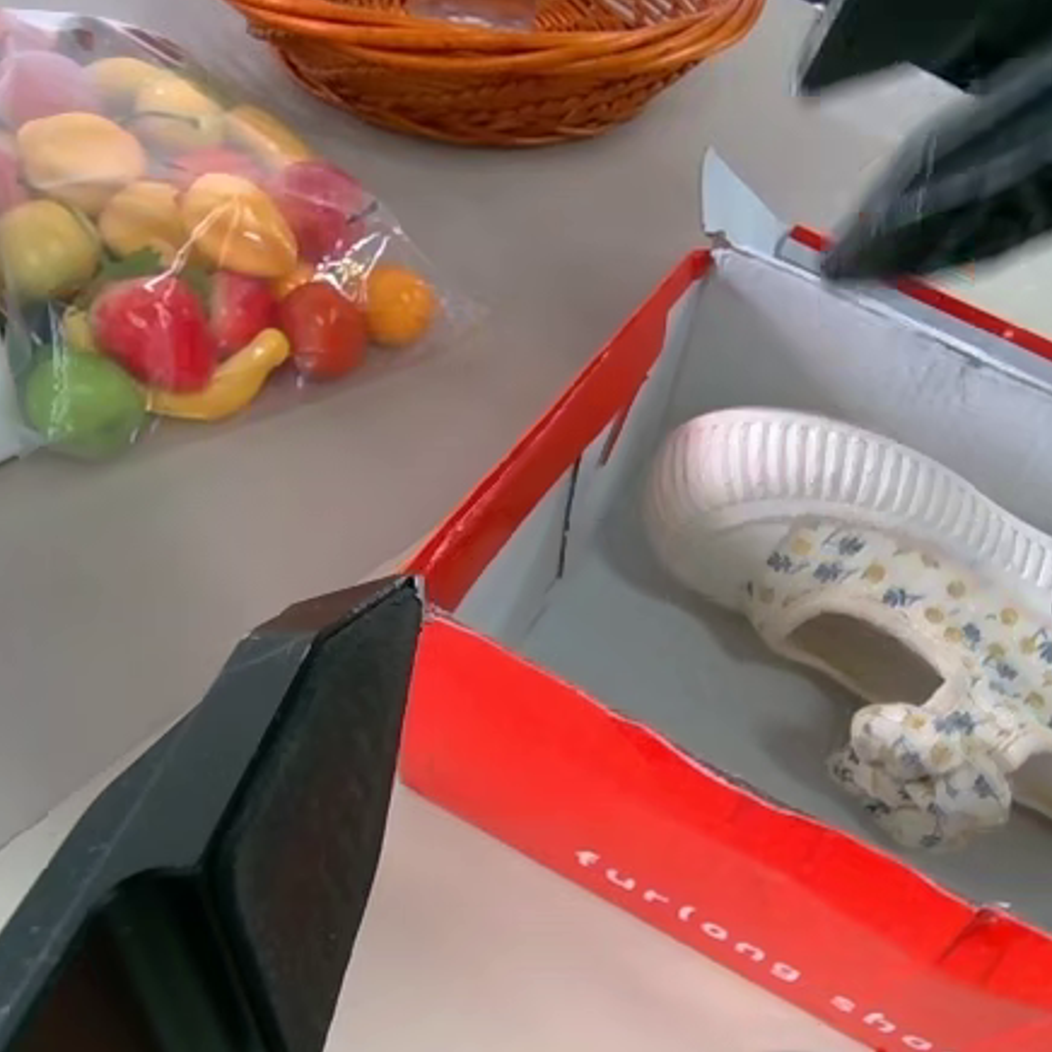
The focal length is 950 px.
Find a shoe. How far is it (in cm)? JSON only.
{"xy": [867, 560], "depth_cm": 21.2}
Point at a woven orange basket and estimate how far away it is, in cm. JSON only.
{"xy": [609, 42], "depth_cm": 34.1}
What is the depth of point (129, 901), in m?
0.06
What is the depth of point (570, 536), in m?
0.25
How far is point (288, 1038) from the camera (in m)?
0.07
